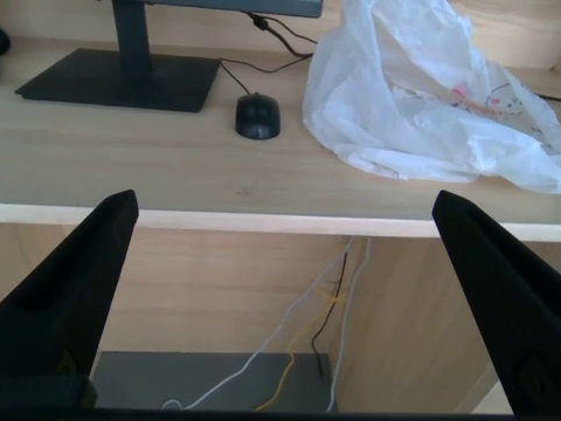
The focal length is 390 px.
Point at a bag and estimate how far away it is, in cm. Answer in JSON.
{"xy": [420, 111], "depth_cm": 34.3}
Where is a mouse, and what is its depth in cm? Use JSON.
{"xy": [256, 115], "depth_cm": 41.6}
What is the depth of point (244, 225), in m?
0.31
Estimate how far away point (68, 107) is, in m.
0.45
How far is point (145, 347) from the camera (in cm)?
121.9
